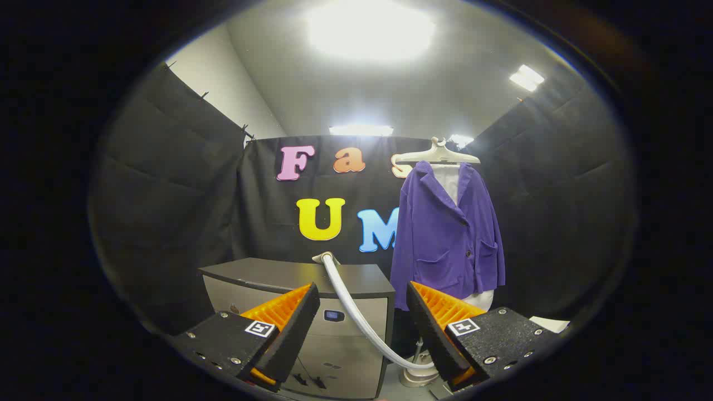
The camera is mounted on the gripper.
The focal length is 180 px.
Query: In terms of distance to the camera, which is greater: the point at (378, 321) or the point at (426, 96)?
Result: point at (426, 96)
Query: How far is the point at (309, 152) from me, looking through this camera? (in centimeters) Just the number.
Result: 124.8
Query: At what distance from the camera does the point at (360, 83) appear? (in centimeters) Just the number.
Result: 180.9
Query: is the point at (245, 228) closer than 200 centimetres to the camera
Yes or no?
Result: yes
